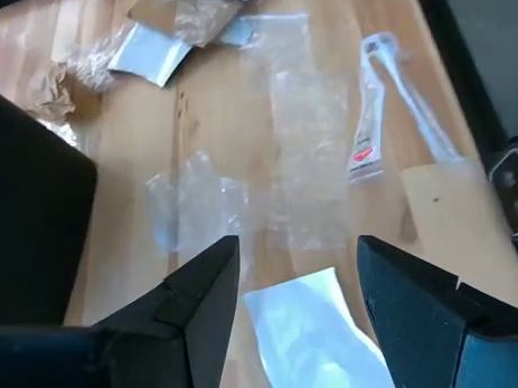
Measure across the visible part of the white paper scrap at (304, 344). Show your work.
Physical size ≈ 6.8 cm
Edges: (260, 358), (358, 328)
Size in pixels = √((358 - 260)² + (358 - 328)²) = 102 px
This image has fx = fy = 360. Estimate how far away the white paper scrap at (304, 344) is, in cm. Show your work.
Depth = focal length × physical size / size in pixels = 360 × 6.8 / 102 = 24.0 cm
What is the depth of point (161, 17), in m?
0.368
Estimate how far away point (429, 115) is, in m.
0.270
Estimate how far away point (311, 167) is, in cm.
28.3
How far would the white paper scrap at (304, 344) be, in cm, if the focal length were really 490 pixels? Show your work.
Depth = focal length × physical size / size in pixels = 490 × 6.8 / 102 = 32.7 cm
